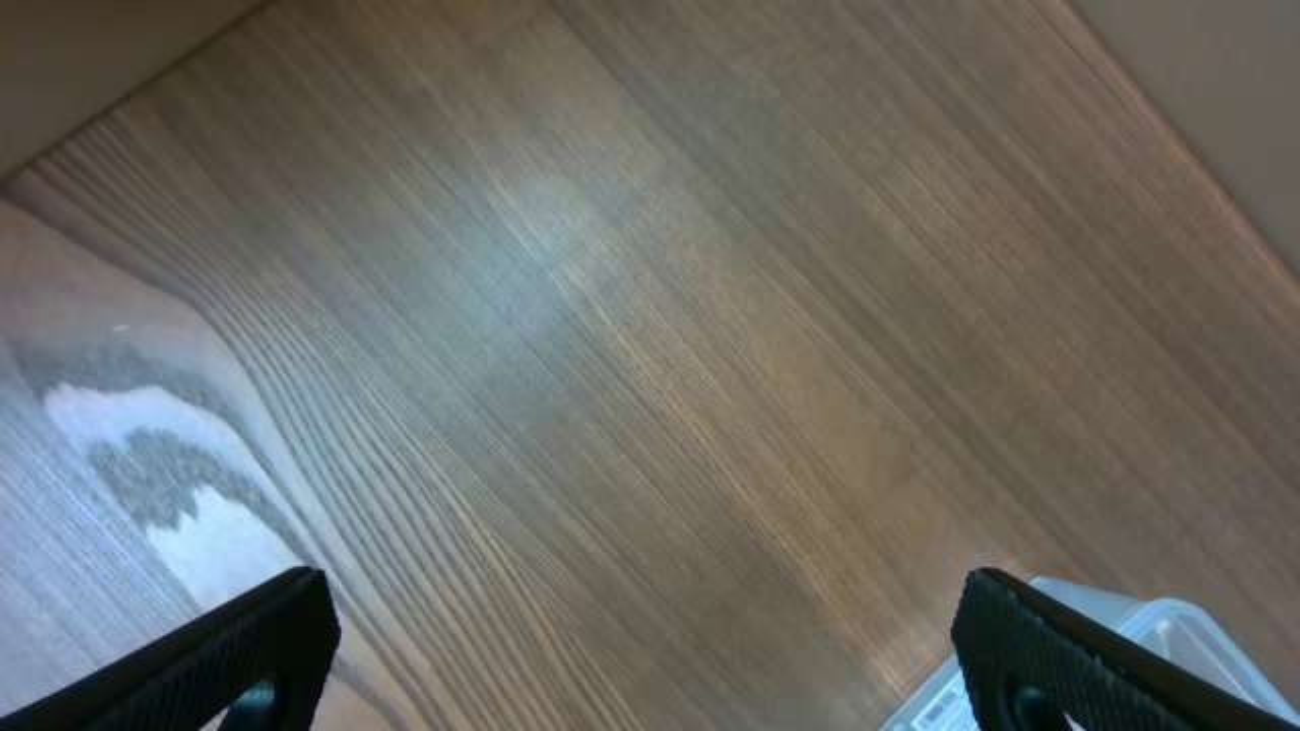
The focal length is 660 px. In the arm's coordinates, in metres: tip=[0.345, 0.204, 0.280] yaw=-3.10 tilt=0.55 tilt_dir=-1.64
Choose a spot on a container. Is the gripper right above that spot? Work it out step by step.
Container: pixel (1166, 626)
Going straight down, the gripper lands at: (615, 471)
Offset right in the picture ≈ 0.270 m
Offset up in the picture ≈ -0.068 m
Picture right, in the arm's axes = (cos(yaw), sin(yaw)) = (cos(-3.10), sin(-3.10)) = (-0.999, -0.042)
Picture up, in the arm's axes = (-sin(yaw), cos(yaw)) = (0.042, -0.999)
Move = offset right × picture right + offset up × picture up = 0.270 × (-0.999, -0.042) + (-0.068) × (0.042, -0.999) = (-0.273, 0.057) m
Target = tip + move = (0.345, 0.204) + (-0.273, 0.057) = (0.072, 0.261) m
Distance to move = √((-0.273)² + 0.057²) = 0.279 m
Lined up (within 0.02 m)? 0.279 ≥ 0.02, so no
